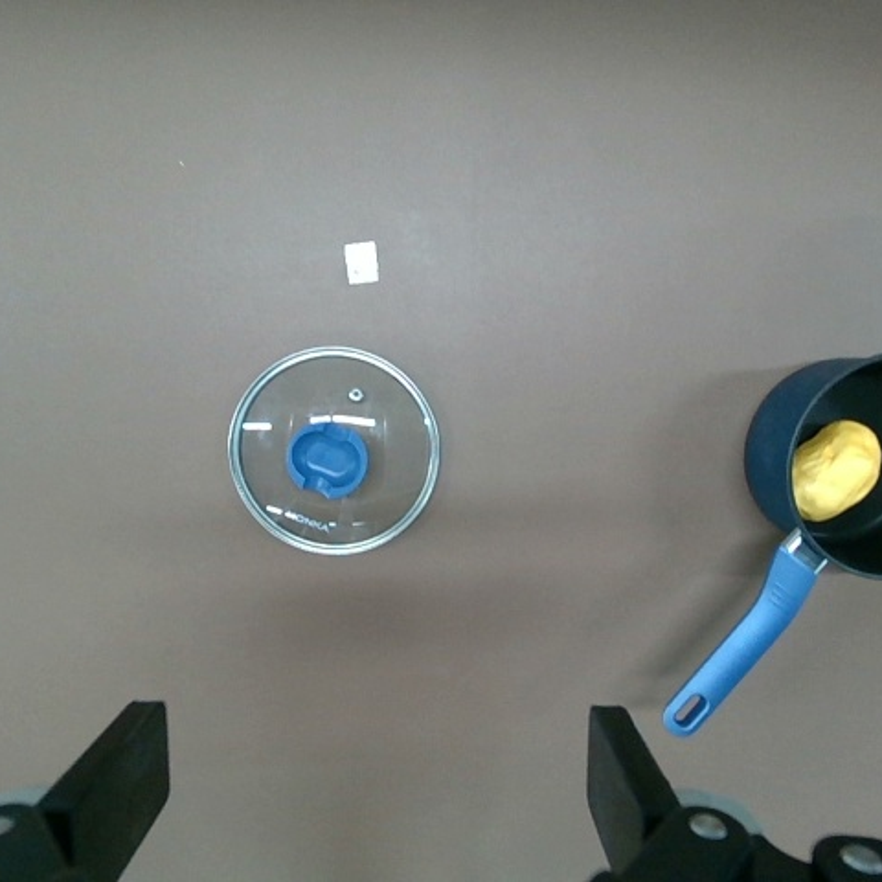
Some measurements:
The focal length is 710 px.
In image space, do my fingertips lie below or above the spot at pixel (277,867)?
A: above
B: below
A: above
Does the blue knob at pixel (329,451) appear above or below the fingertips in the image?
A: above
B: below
A: above
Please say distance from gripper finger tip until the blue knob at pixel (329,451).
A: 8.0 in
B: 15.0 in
B: 15.0 in
